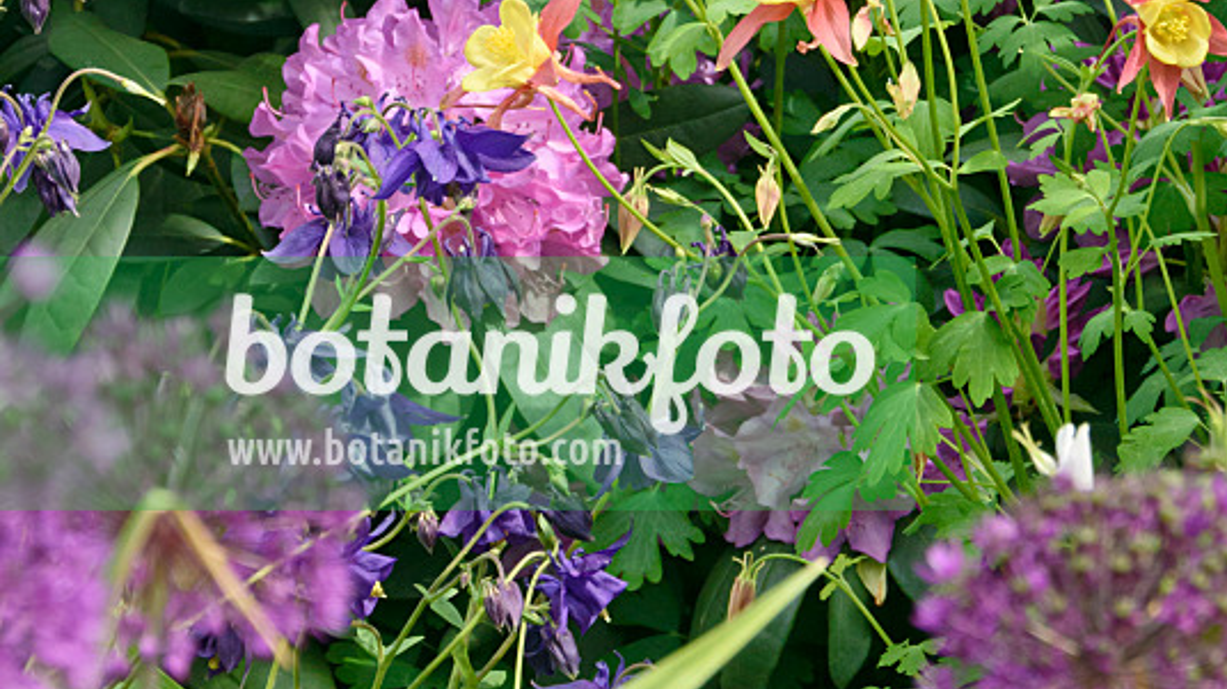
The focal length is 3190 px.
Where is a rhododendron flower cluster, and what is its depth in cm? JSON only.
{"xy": [431, 81], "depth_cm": 125.2}
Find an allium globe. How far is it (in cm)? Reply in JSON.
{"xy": [1161, 660], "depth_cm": 70.2}
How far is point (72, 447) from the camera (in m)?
0.703
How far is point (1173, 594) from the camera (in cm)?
70.3
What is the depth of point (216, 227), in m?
1.359
